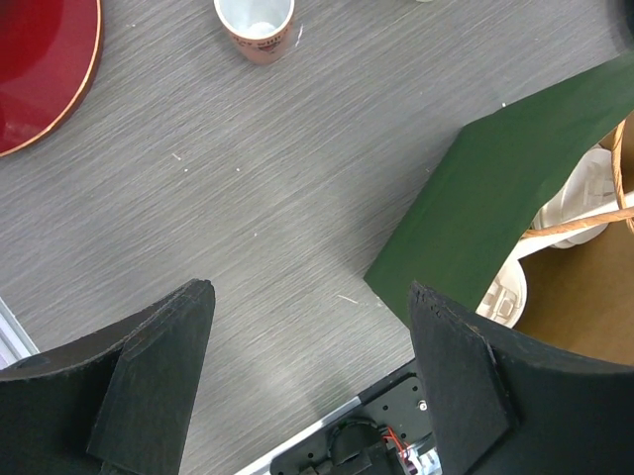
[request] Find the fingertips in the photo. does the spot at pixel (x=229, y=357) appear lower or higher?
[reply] In the photo, the spot at pixel (x=229, y=357) appears lower than the fingertips.
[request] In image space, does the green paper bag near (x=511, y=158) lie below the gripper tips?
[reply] No.
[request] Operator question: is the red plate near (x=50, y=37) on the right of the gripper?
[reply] No
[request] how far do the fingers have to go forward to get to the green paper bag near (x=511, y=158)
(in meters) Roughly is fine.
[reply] 0.11 meters more.
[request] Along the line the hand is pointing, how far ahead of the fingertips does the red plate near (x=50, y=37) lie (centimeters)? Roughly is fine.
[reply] Something like 34 centimeters.
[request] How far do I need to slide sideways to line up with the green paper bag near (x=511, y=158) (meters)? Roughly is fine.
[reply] 0.13 meters to the right to line up with the green paper bag near (x=511, y=158).
